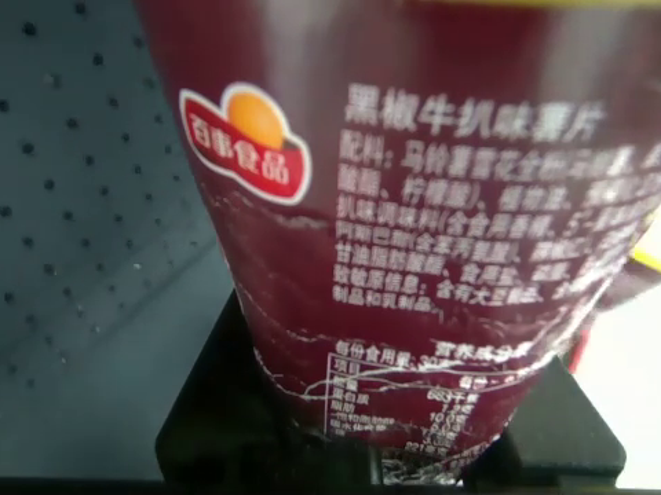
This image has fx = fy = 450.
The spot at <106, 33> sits 0.220 meters from the camera.
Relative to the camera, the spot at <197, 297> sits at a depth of 0.364 meters.
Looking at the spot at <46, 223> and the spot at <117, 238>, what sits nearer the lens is the spot at <46, 223>.
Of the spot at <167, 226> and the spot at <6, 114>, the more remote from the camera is the spot at <167, 226>.
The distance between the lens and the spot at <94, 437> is 0.290 meters.
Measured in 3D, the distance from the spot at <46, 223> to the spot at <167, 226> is 0.094 meters.
